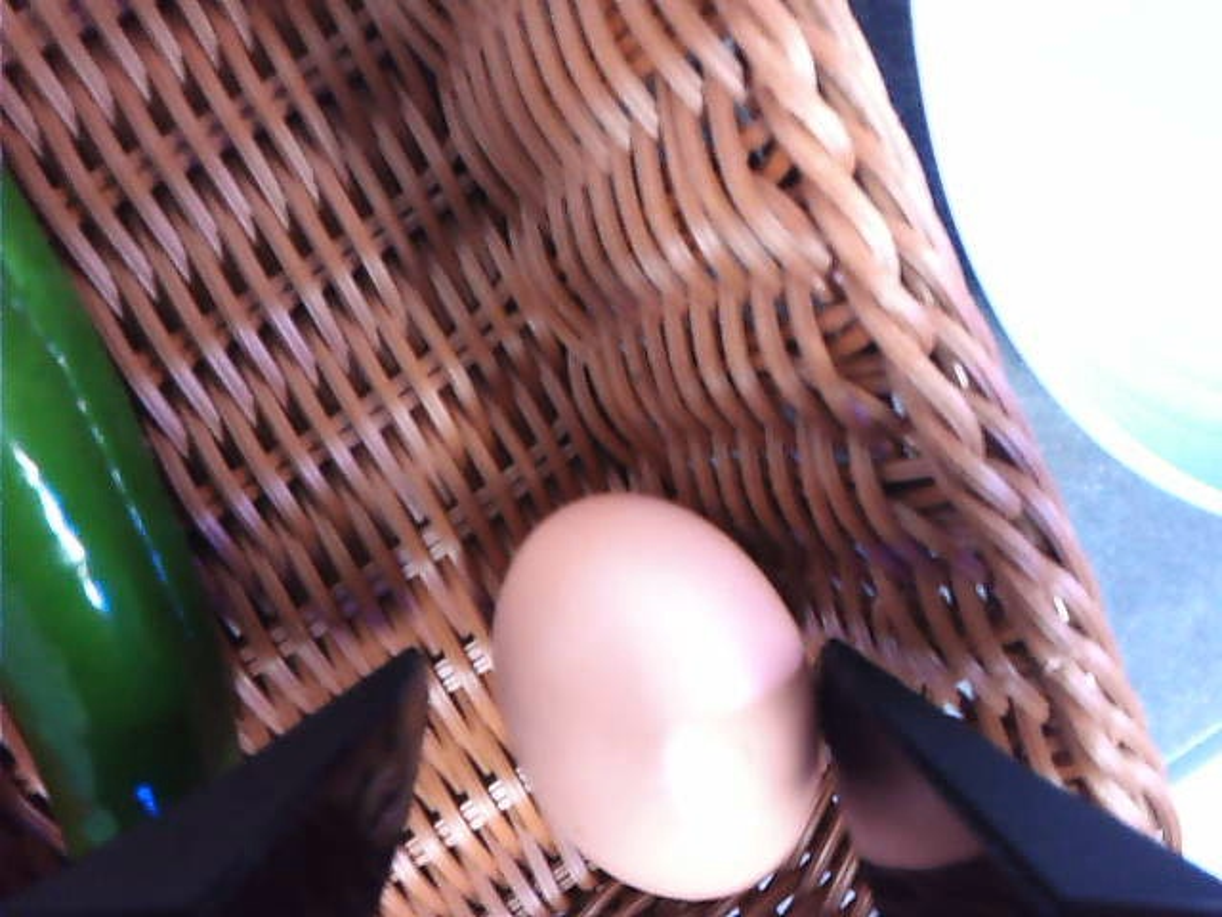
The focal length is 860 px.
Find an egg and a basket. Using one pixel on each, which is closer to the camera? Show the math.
Egg: pixel (655, 696), depth ≈ 11.0 cm
Basket: pixel (434, 268), depth ≈ 13.2 cm
Comparison: 11.0 < 13.2
Closer to the camera: egg
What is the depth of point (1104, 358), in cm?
17.0
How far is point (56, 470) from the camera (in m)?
0.098
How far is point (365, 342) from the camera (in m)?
0.130
